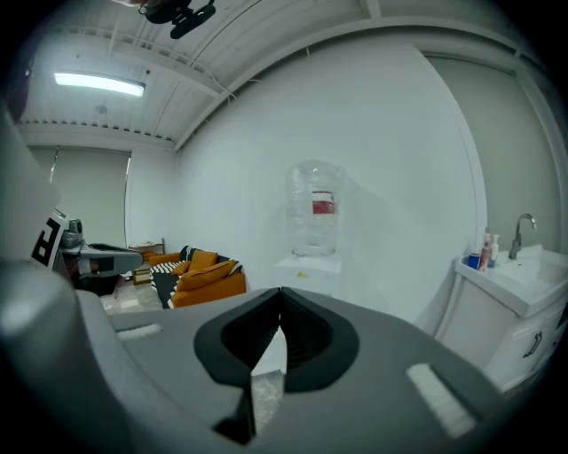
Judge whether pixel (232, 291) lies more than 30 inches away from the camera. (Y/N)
Y

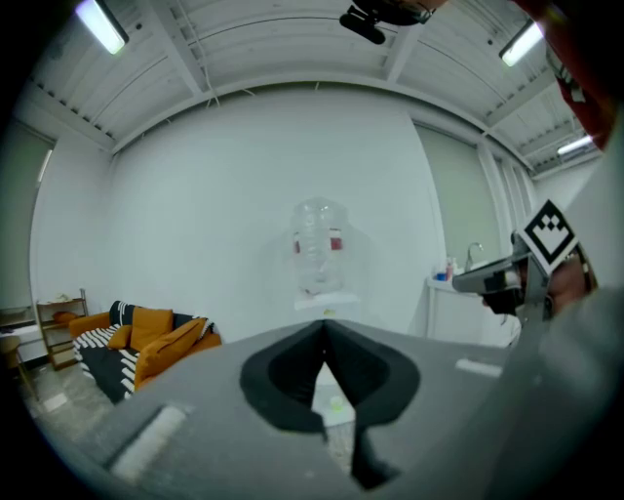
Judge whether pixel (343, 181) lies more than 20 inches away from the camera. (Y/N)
Y

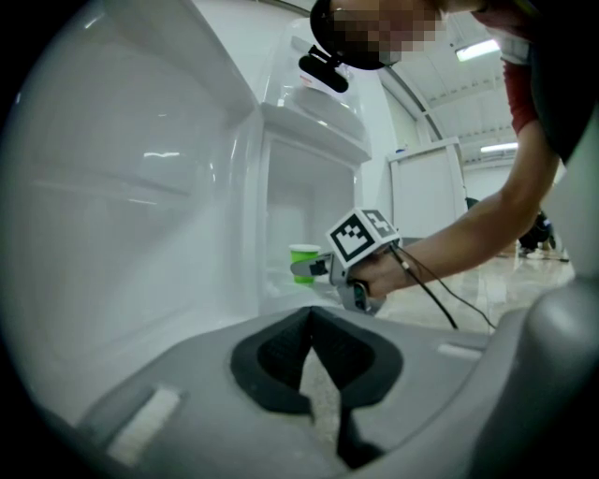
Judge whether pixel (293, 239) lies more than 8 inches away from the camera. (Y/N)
Y

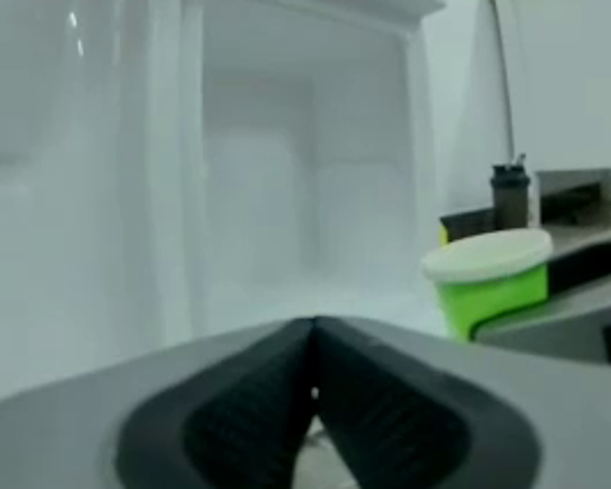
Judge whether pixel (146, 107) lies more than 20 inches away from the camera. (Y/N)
N

